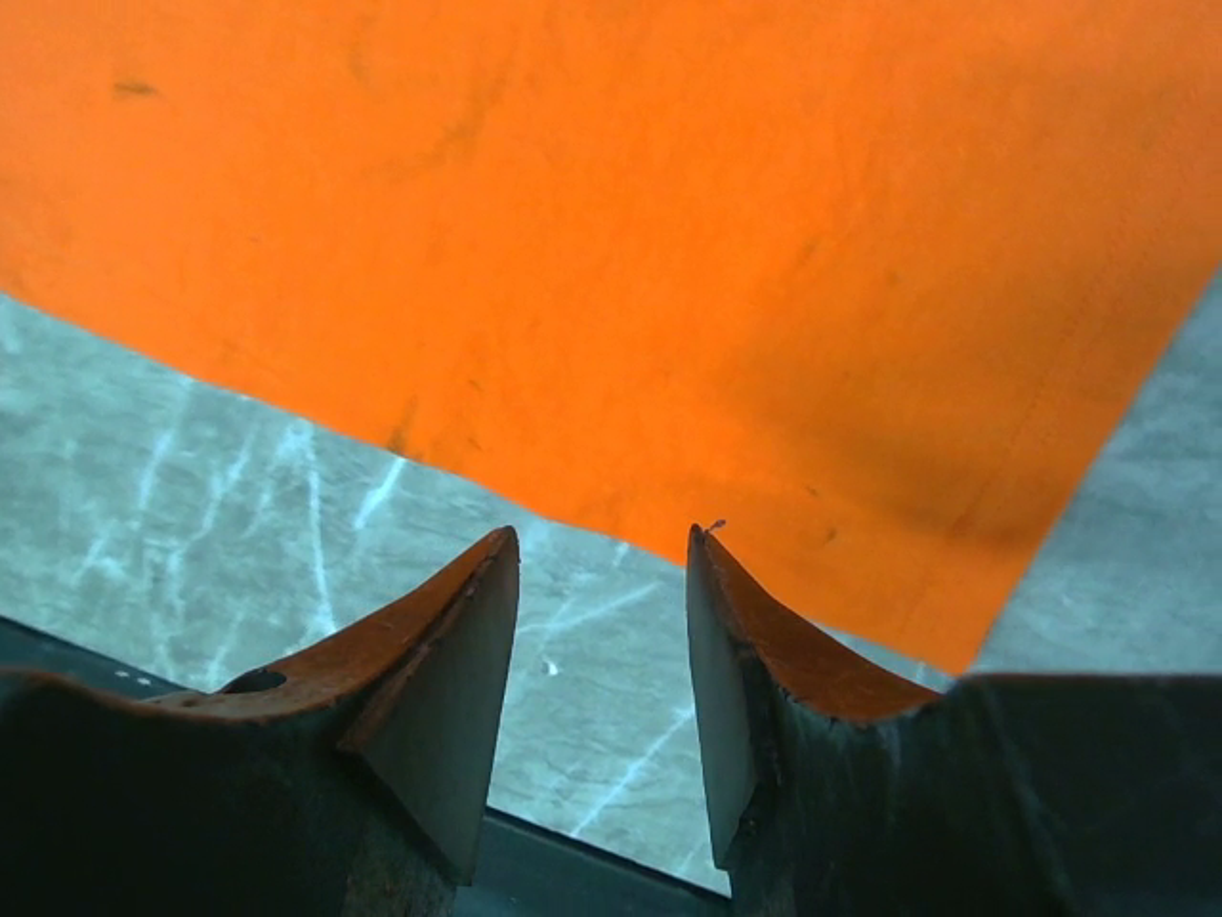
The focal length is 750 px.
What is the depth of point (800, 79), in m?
0.179
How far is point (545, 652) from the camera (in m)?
0.257
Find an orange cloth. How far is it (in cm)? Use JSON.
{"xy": [829, 276], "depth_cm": 19.1}
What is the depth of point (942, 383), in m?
0.192
